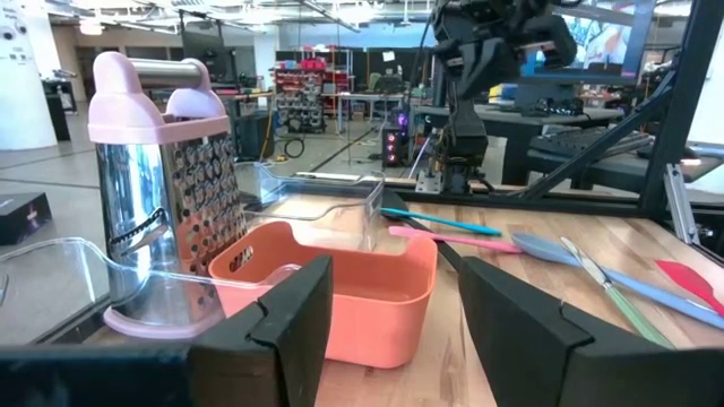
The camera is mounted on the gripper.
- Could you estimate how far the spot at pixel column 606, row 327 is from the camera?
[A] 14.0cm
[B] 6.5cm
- B
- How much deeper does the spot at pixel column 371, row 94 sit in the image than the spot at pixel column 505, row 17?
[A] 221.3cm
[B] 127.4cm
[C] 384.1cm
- C
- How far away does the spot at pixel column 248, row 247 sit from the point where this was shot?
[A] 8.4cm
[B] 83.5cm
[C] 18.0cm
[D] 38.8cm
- D
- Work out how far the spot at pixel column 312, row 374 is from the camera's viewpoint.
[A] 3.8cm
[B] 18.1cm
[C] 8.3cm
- C
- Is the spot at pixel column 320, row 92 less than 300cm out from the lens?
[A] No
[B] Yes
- A
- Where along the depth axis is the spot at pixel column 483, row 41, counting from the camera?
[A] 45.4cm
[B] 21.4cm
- A
